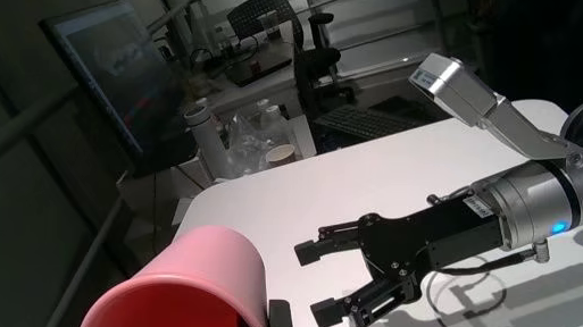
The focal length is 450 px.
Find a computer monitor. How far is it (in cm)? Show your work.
Location: (102, 43)
Edge pixels: (82, 10), (178, 163)
Apparent size = sqrt((178 - 82)^2 + (163 - 10)^2) = 181 px
True size ≈ 45.9 cm
Distance = focal length * true size / apparent size = 450 * 45.9 / 181 = 114.1 cm
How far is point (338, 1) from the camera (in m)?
2.974
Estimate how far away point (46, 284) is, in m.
1.195
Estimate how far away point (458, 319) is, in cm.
40.4
